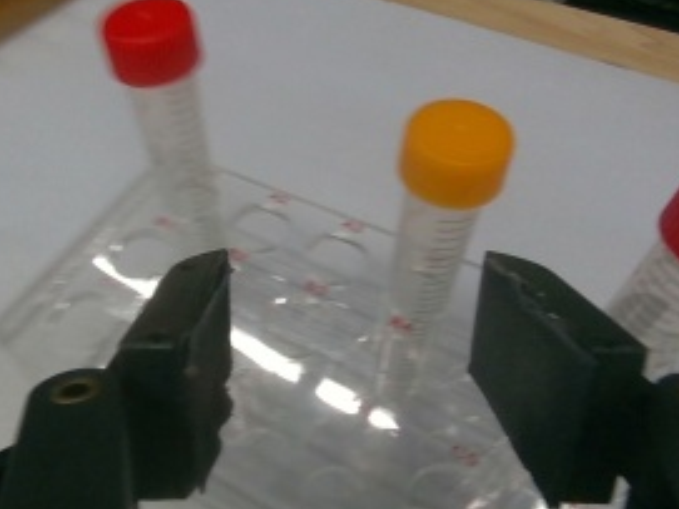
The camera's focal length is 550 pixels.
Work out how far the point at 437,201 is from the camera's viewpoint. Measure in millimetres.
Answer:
roughly 106 millimetres
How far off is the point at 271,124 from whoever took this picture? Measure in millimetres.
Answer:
roughly 291 millimetres
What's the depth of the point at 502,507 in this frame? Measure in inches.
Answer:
roughly 6.9 inches
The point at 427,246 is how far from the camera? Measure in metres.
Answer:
roughly 0.119 metres
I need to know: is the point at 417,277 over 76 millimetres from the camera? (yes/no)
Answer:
yes
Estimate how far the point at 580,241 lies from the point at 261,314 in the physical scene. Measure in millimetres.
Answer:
roughly 170 millimetres
